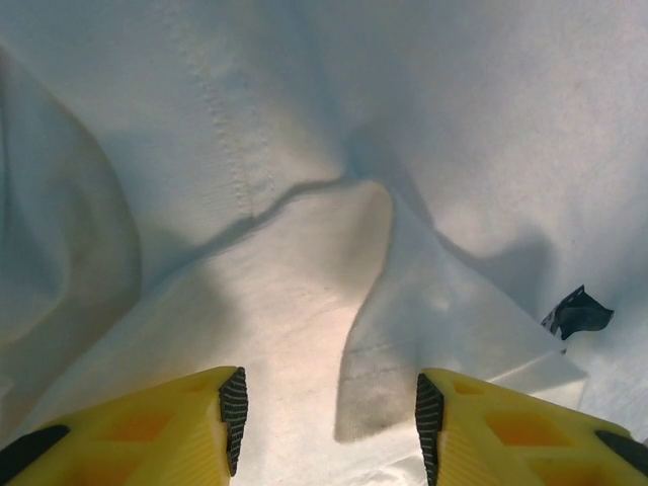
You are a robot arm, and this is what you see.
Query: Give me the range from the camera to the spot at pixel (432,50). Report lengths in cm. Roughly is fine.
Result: Around 8 cm.
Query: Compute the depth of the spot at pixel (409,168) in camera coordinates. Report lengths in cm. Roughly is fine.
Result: Around 10 cm.
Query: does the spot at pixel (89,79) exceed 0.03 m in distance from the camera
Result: yes
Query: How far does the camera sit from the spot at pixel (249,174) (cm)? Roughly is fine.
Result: Somewhere near 8 cm.
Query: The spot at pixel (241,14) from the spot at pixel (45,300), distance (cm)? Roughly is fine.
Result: roughly 7 cm
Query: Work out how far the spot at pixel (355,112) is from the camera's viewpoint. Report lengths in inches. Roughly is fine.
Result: I'd say 3 in.
